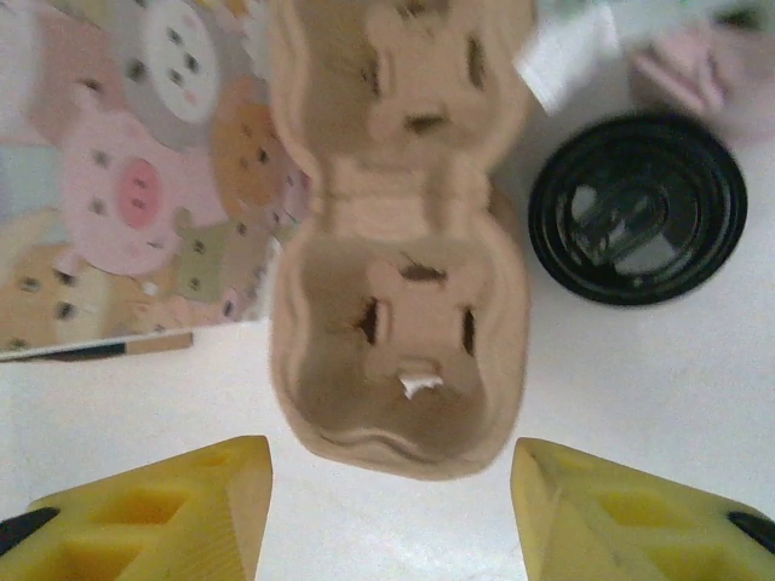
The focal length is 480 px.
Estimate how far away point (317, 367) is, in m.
0.208
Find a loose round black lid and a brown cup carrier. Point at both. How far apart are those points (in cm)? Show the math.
Loose round black lid: pixel (639, 205), depth ≈ 23.0 cm
Brown cup carrier: pixel (401, 327), depth ≈ 22.1 cm
Offset across the image ≈ 13.0 cm
Depth offset = 23.0 - 22.1 = 0.9 cm
Distance = sqrt(offset across the image^2 + depth offset^2) = sqrt(13.0^2 + 0.9^2) = 13.0 cm
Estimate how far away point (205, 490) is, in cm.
6.9
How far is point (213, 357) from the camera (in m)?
0.375
